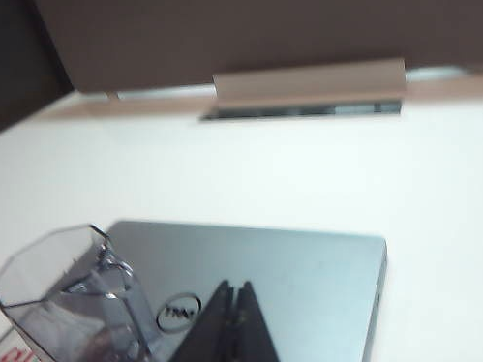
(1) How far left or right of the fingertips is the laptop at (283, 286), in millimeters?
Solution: Right by 9mm.
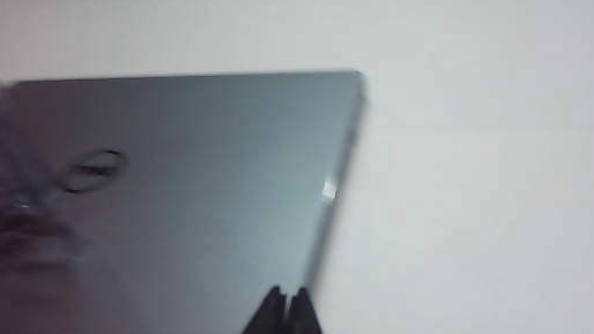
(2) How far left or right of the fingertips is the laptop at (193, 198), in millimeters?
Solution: Left by 78mm.
